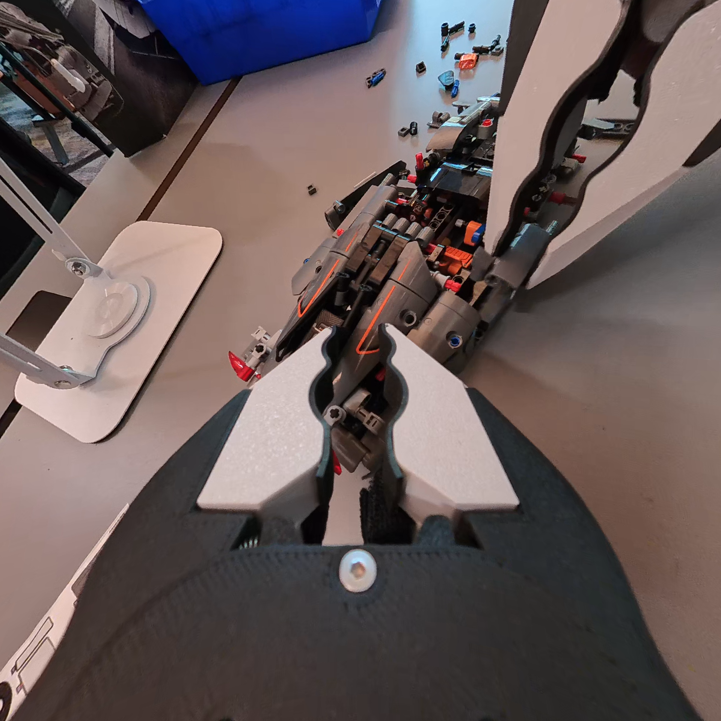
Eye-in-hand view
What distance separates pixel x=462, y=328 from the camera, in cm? 15.5cm
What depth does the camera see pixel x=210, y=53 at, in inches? 16.0in
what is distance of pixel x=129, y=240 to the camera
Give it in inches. 13.6in
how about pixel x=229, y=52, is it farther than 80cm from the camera No
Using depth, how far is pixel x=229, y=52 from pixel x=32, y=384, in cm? 46.9cm
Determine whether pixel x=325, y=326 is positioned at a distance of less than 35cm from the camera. Yes
